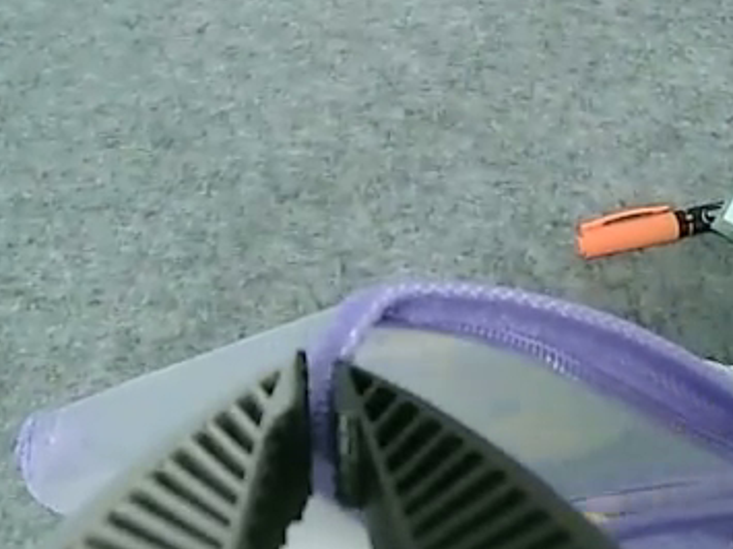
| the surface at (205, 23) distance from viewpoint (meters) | 0.336 |
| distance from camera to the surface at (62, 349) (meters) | 0.302 |
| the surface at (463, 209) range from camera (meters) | 0.322 |
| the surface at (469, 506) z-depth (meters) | 0.103 |
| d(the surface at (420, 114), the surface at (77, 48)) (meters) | 0.125 |
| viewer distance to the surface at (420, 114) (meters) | 0.330 |
